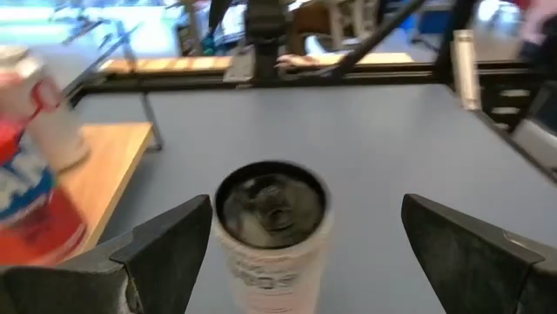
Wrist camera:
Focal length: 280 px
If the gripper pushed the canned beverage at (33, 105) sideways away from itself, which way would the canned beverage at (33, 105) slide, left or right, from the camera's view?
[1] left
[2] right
[1]
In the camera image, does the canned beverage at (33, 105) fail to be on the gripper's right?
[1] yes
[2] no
[1]
